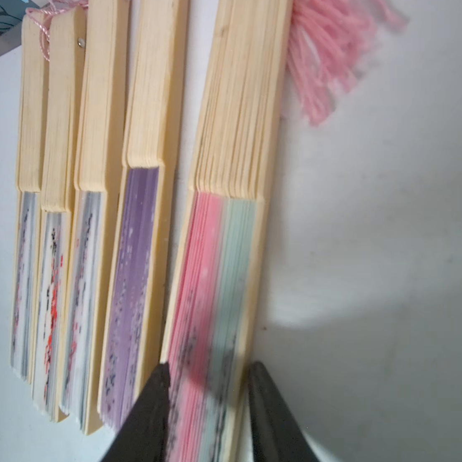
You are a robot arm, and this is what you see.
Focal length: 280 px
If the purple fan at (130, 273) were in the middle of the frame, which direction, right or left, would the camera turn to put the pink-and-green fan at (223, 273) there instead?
right
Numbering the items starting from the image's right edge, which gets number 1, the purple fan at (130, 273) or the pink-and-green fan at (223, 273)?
the pink-and-green fan
